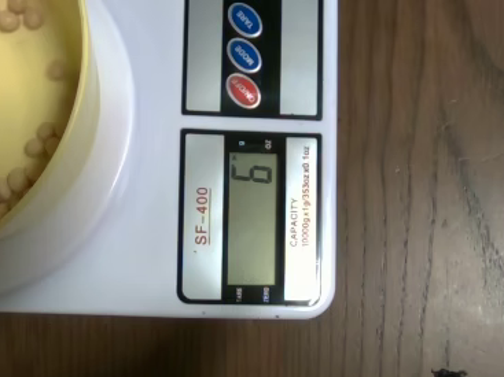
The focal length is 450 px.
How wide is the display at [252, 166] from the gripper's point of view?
That'd be about 1.9 cm.
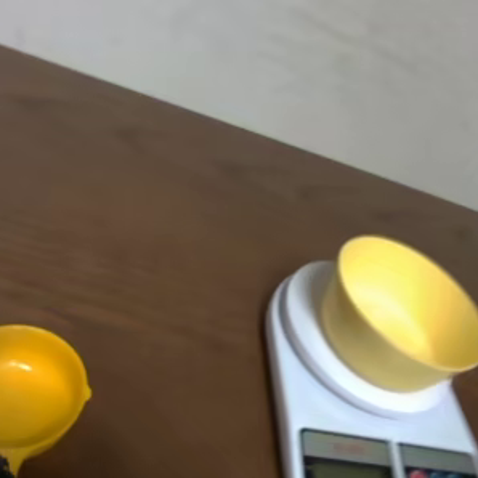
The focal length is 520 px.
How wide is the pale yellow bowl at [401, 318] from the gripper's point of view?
That'd be about 10.7 cm.
